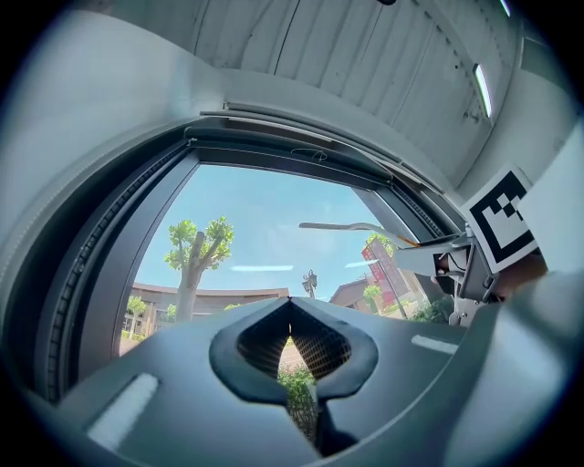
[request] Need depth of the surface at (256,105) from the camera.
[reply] About 79.1 cm
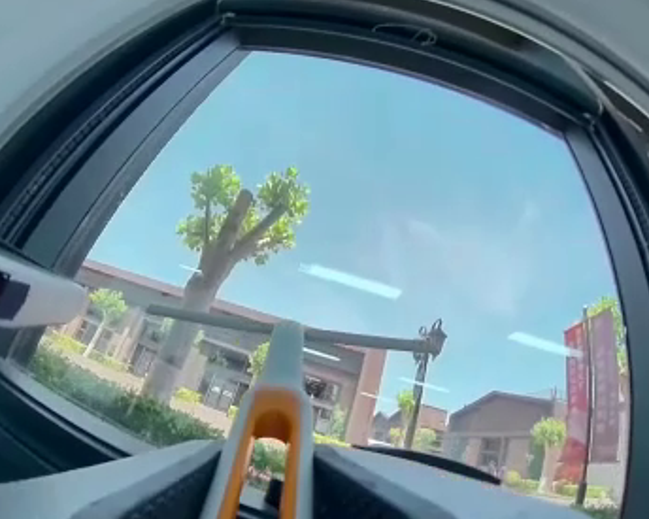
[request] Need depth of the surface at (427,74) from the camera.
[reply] About 55.3 cm
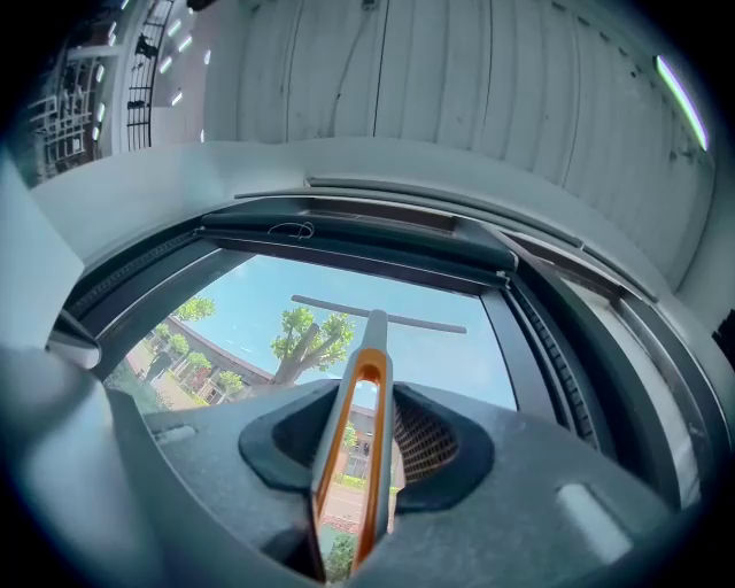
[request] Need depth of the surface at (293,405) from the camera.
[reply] About 6.2 cm
